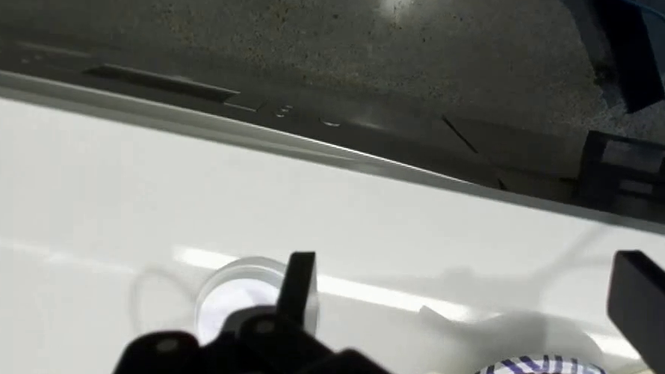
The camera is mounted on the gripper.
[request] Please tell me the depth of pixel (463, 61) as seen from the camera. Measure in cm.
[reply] 120 cm
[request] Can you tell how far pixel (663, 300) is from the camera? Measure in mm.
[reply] 127 mm
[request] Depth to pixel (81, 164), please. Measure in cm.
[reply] 41 cm
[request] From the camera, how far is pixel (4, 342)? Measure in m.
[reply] 0.45 m
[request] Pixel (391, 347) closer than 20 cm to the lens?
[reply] no
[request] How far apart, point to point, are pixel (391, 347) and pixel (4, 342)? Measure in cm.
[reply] 31 cm
